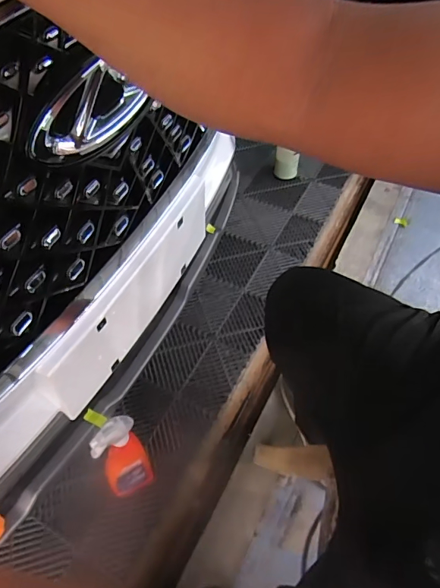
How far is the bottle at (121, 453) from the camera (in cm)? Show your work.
Opposite edges: (89, 409), (126, 496)
Actual size ≈ 19.8 cm
Size in the image = √((126 − 89)² + (496 − 409)²) = 95 px
Focal length ≈ 430 px
Distance = focal length × actual size / size in the image = 430 × 19.8 / 95 = 89.6 cm
